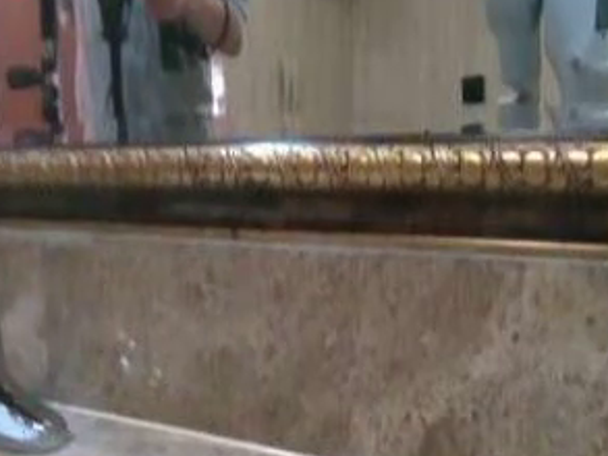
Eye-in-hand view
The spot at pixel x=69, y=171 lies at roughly 59cm from the camera.
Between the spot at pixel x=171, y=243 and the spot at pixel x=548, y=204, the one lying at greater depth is the spot at pixel x=171, y=243.
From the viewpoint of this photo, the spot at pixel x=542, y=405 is 42cm away.
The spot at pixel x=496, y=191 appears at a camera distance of 42cm.
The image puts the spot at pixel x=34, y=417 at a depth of 54cm.
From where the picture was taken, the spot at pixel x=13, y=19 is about 244cm away.
